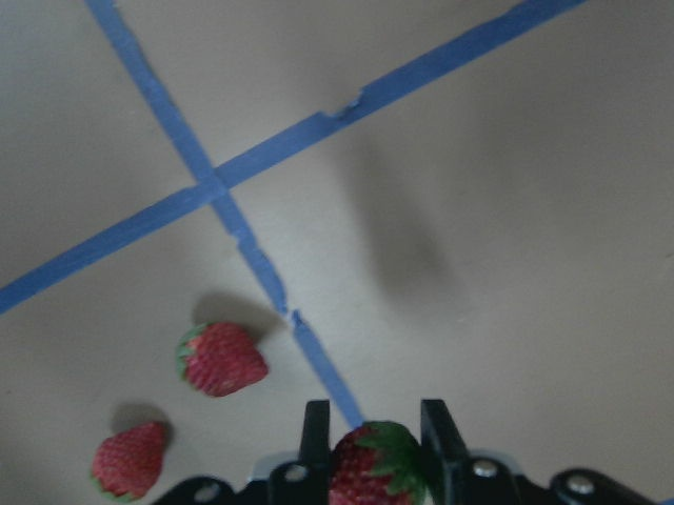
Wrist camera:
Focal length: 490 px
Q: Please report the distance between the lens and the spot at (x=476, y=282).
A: 206 millimetres
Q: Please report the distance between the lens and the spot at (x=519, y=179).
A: 191 millimetres
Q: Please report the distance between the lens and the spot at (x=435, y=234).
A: 200 millimetres
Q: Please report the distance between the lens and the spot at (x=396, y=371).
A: 222 millimetres
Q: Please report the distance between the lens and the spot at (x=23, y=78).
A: 189 millimetres
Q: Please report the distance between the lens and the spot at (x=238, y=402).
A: 233 millimetres
